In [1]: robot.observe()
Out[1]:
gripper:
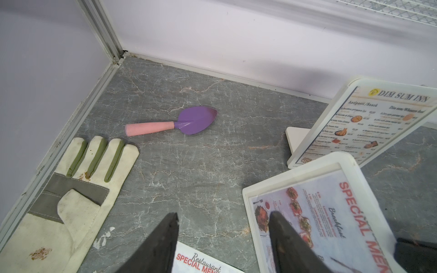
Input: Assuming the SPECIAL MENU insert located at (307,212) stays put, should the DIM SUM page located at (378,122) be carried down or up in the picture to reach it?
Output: down
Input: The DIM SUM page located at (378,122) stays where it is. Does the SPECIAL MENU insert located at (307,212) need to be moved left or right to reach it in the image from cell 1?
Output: right
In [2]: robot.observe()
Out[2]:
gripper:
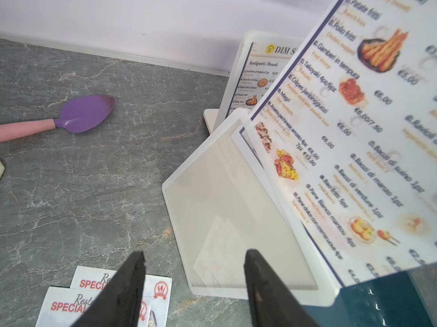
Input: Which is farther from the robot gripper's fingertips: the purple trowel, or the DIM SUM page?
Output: the purple trowel
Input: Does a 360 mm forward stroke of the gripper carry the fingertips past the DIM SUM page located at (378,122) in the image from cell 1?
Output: yes
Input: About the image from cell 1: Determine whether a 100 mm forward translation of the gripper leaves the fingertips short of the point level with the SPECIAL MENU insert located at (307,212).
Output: no
